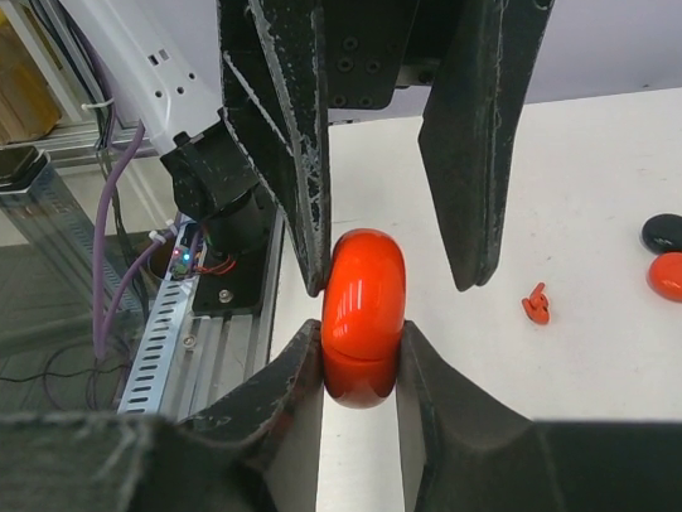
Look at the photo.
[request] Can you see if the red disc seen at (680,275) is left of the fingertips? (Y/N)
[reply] N
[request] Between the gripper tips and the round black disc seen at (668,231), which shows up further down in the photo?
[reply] The gripper tips
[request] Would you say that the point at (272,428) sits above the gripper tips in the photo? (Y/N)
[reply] N
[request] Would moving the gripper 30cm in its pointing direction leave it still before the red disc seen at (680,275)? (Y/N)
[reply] N
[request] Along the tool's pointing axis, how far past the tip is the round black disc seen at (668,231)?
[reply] Approximately 24.4cm
